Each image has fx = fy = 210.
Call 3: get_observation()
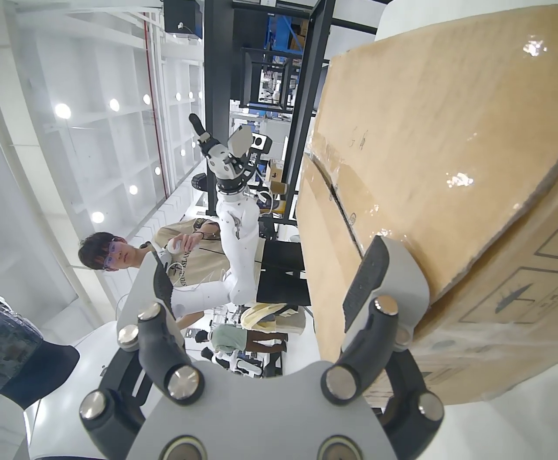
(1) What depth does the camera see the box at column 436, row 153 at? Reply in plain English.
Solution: The distance from the camera to the box at column 436, row 153 comes out to 8.7 cm.
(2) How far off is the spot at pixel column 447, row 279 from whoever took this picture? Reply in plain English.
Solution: The camera depth at the spot at pixel column 447, row 279 is 7.4 cm.
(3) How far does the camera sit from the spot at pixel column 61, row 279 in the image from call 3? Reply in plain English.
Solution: The spot at pixel column 61, row 279 in the image from call 3 lies at roughly 213.5 cm from the camera.
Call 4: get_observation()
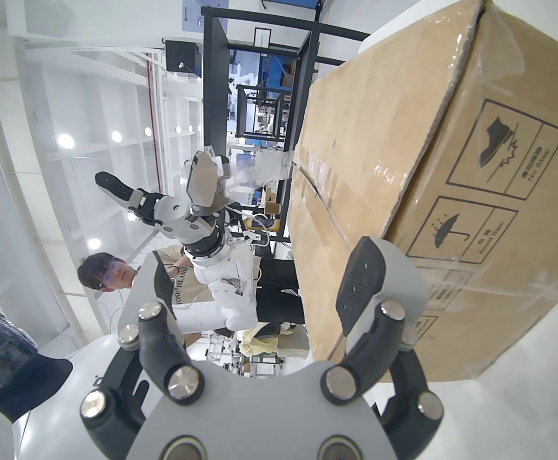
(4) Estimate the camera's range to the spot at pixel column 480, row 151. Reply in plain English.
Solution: The photo places the spot at pixel column 480, row 151 at a depth of 8.0 cm.
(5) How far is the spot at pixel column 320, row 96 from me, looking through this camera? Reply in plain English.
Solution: Relative to the camera, the spot at pixel column 320, row 96 sits at a depth of 26.3 cm.
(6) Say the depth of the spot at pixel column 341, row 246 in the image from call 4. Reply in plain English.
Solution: Seen from the camera, the spot at pixel column 341, row 246 in the image from call 4 lies at a depth of 15.6 cm.
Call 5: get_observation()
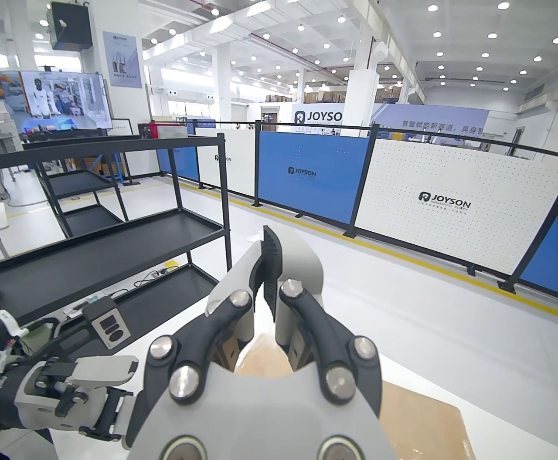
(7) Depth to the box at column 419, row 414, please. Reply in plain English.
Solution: Along the camera's viewing axis, the box at column 419, row 414 is 26.7 cm out.
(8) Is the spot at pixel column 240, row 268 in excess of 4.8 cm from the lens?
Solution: Yes.
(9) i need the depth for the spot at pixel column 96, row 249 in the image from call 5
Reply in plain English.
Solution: Looking through the camera, the spot at pixel column 96, row 249 in the image from call 5 is about 68.5 cm away.
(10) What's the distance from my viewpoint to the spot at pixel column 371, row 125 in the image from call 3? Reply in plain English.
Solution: The spot at pixel column 371, row 125 in the image from call 3 is at a depth of 14.5 cm.
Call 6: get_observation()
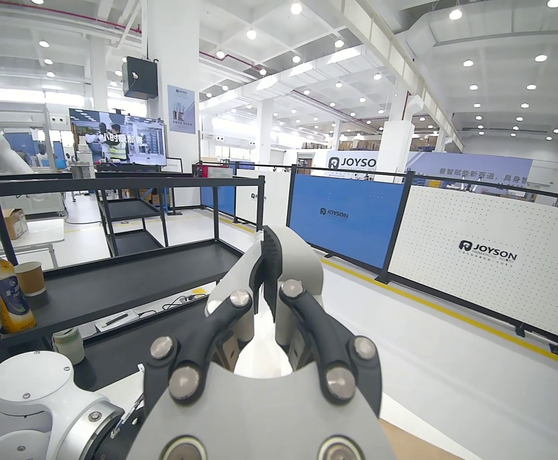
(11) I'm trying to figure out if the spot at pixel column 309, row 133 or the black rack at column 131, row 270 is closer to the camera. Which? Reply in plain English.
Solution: For the spot at pixel column 309, row 133 versus the black rack at column 131, row 270, closer to the camera is the black rack at column 131, row 270.
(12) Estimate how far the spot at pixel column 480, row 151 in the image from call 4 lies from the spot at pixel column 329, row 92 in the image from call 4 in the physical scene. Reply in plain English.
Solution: The spot at pixel column 329, row 92 in the image from call 4 and the spot at pixel column 480, row 151 in the image from call 4 sit about 18.9 cm from each other.
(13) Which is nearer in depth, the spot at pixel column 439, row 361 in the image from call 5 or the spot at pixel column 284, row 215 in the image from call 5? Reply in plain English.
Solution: Weighing the spot at pixel column 439, row 361 in the image from call 5 against the spot at pixel column 284, row 215 in the image from call 5 for camera distance, the nearer is the spot at pixel column 439, row 361 in the image from call 5.
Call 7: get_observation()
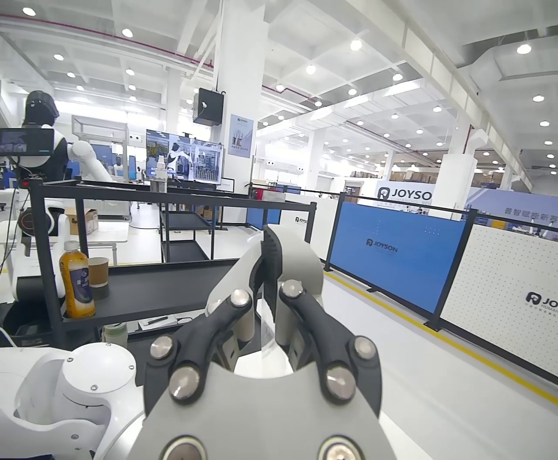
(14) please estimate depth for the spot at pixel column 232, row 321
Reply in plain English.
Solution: From the lens, the spot at pixel column 232, row 321 is about 7.5 cm away.
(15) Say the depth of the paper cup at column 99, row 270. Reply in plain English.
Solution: The range from the camera to the paper cup at column 99, row 270 is 66.8 cm.
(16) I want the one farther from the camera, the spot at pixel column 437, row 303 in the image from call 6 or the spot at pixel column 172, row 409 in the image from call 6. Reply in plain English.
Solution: When the spot at pixel column 437, row 303 in the image from call 6 and the spot at pixel column 172, row 409 in the image from call 6 are compared by camera distance, the farther is the spot at pixel column 437, row 303 in the image from call 6.
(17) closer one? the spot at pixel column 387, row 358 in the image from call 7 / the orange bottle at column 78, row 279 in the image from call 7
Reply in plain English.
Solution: Of the spot at pixel column 387, row 358 in the image from call 7 and the orange bottle at column 78, row 279 in the image from call 7, the lower depth value goes to the orange bottle at column 78, row 279 in the image from call 7.
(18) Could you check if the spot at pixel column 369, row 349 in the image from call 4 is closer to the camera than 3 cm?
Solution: No.
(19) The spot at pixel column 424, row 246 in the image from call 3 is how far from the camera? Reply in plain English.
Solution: The photo places the spot at pixel column 424, row 246 in the image from call 3 at a depth of 8.6 cm.
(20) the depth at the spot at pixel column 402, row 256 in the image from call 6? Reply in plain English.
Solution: The photo places the spot at pixel column 402, row 256 in the image from call 6 at a depth of 207.6 cm.
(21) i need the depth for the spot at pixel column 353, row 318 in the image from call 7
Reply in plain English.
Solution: The distance between the lens and the spot at pixel column 353, row 318 in the image from call 7 is 197.1 cm.
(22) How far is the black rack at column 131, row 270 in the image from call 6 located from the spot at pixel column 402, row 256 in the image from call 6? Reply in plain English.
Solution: The 3D distance between the black rack at column 131, row 270 in the image from call 6 and the spot at pixel column 402, row 256 in the image from call 6 comes to 225.1 cm.
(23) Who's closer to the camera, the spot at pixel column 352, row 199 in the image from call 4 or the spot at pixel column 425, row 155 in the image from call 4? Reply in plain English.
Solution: In the comparison between the spot at pixel column 352, row 199 in the image from call 4 and the spot at pixel column 425, row 155 in the image from call 4, the closer to the camera is the spot at pixel column 425, row 155 in the image from call 4.
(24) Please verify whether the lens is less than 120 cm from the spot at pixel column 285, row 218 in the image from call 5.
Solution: No.
